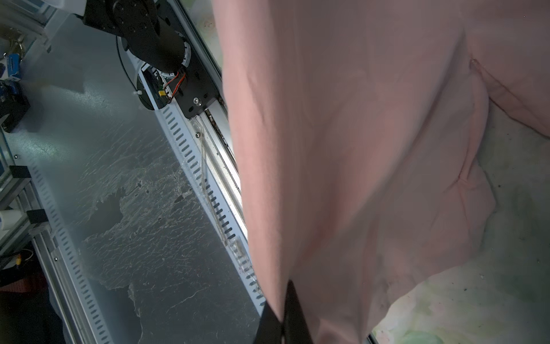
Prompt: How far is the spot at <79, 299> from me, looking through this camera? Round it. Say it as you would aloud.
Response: Forty-two centimetres.

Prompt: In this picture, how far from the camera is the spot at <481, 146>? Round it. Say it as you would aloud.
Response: Twenty-three centimetres.

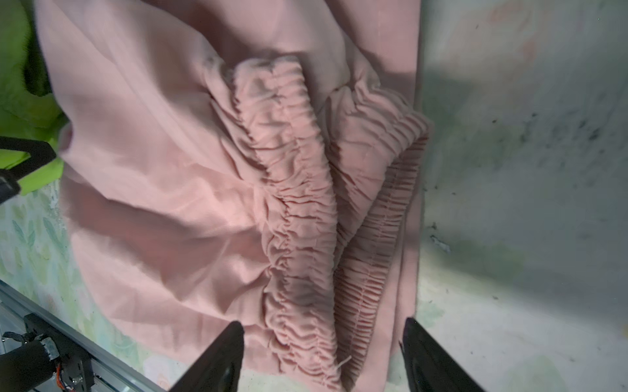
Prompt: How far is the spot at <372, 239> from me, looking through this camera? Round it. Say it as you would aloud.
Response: Twelve centimetres.

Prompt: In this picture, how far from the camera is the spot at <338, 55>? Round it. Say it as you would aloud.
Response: Nine centimetres.

